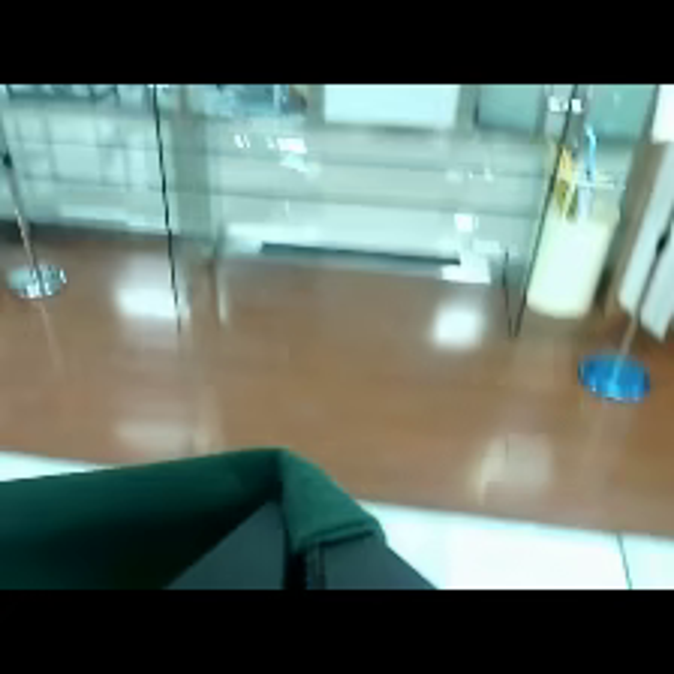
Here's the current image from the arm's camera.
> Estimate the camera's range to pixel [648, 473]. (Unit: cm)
101.2cm
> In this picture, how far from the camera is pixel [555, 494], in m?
0.975m
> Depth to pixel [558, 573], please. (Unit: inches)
33.7in
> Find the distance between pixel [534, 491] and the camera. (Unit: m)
0.979m
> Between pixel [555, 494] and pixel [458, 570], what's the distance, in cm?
21.6cm
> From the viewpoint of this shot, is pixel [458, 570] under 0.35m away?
nope
